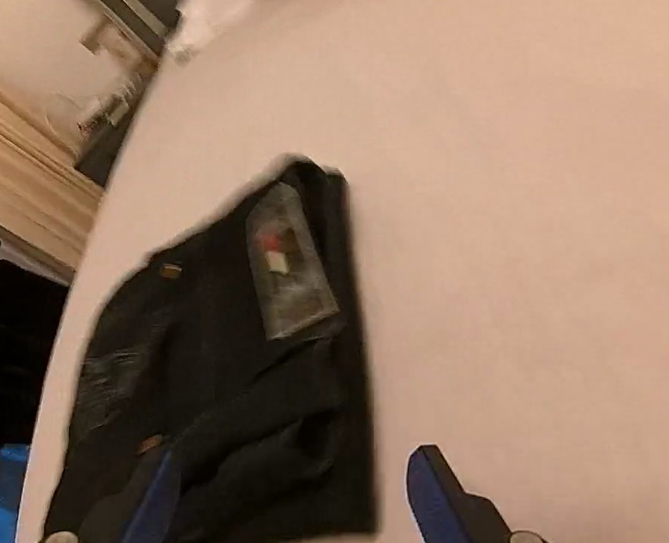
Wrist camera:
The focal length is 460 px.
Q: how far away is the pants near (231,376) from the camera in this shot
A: About 24.5 centimetres
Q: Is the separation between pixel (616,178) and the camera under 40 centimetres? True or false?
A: True
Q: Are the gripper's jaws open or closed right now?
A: They are open.
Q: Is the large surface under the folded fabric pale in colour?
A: Yes, the surface is pale.
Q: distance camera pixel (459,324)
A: About 22.0 centimetres
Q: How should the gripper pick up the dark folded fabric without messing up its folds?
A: Grip all the layers together gently.
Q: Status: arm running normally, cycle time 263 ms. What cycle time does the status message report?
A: The reported cycle time is 263 ms.
